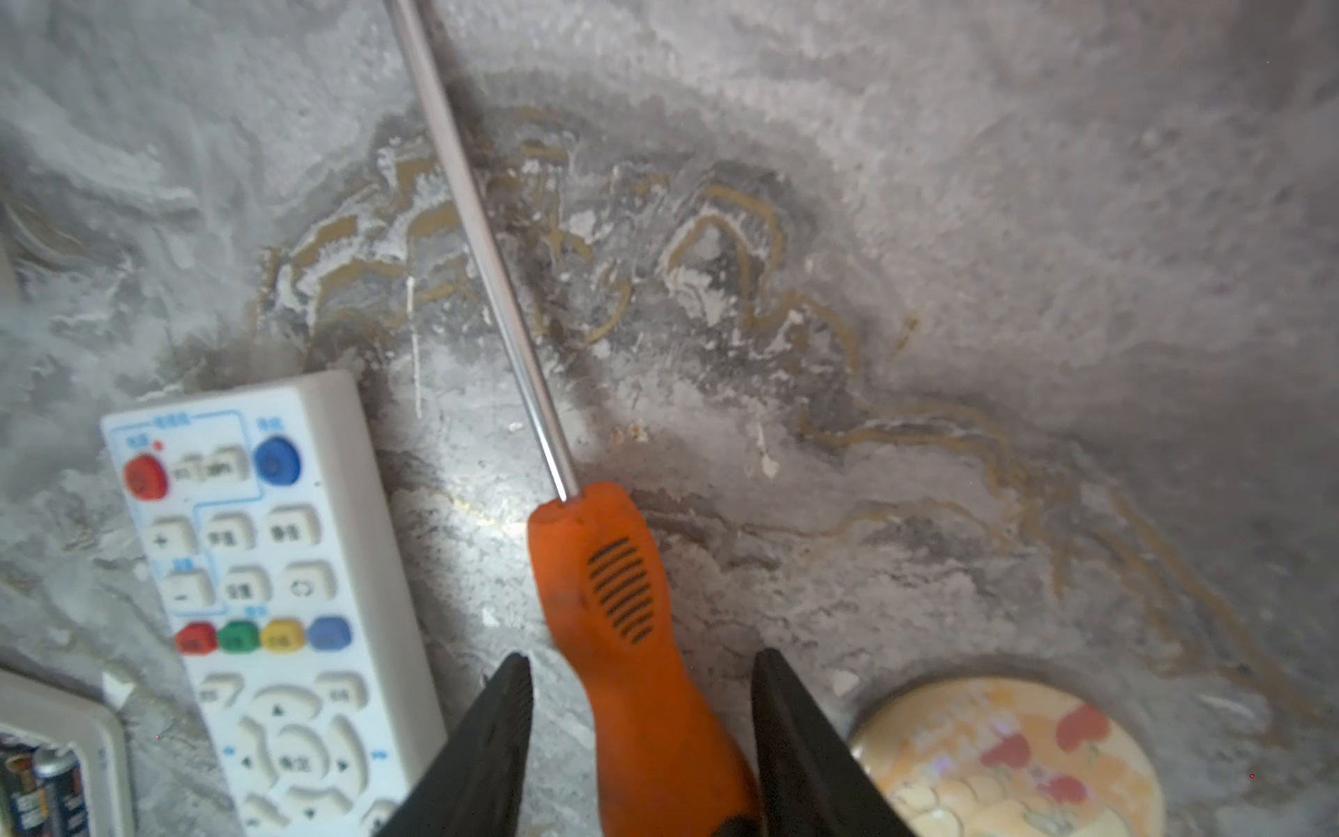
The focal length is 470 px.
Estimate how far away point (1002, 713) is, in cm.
8.7
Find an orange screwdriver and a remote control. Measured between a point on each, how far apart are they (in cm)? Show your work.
Orange screwdriver: pixel (671, 765), depth ~ 7.5 cm
Remote control: pixel (244, 469), depth ~ 8.5 cm
Offset across the image ~ 8.8 cm
Depth offset = 8.5 - 7.5 = 1.0 cm
Total distance = sqrt(offset across the image**2 + depth offset**2) = sqrt(8.8**2 + 1.0**2) = 8.9 cm
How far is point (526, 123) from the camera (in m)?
0.079
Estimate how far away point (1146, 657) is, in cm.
8.5
